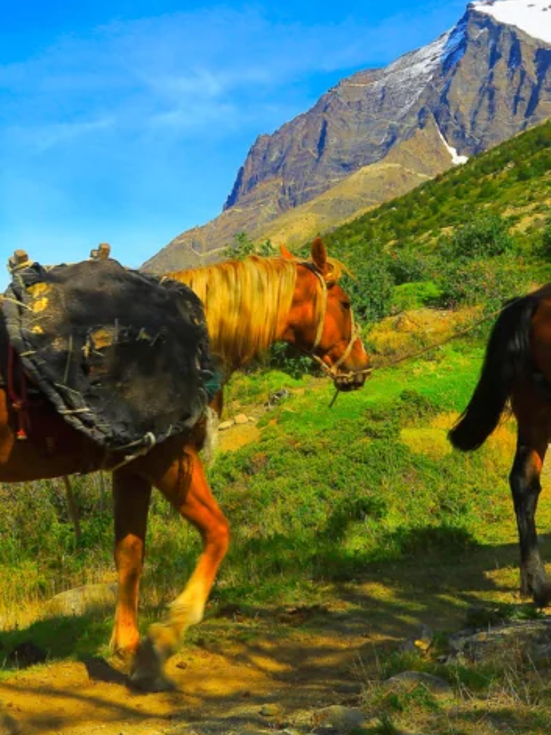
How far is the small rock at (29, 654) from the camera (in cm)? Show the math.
Opposite edges: (9, 654), (46, 654)
Real size ≈ 27.0 cm
Size in pixels = 46 - 9 = 37 px
Focal length ≈ 780 px
Distance from the camera = focal length × real size / size in pixels = 780 × 27.0 / 37 = 569.2 cm
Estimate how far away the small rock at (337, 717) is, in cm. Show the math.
Opposite edges: (314, 717), (367, 717)
Real size ≈ 24.6 cm
Size in pixels = 367 - 314 = 53 px
Distance from the camera = focal length × real size / size in pixels = 780 × 24.6 / 53 = 362.0 cm
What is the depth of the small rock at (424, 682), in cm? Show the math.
Opposite edges: (384, 683), (452, 691)
Real size ≈ 34.4 cm
Size in pixels = √((452 - 384)² + (691 - 683)²) = 68 px
Distance from the camera = focal length × real size / size in pixels = 780 × 34.4 / 68 = 394.6 cm
